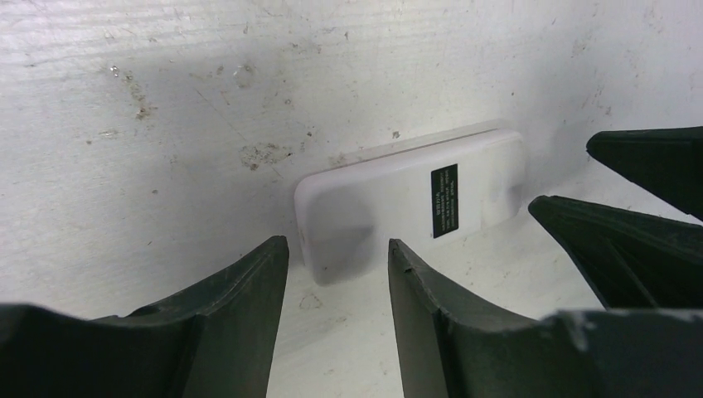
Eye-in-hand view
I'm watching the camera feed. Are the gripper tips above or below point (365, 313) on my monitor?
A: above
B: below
A

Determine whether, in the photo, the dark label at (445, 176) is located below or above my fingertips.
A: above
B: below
A

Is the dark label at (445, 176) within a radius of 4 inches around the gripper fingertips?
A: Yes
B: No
A

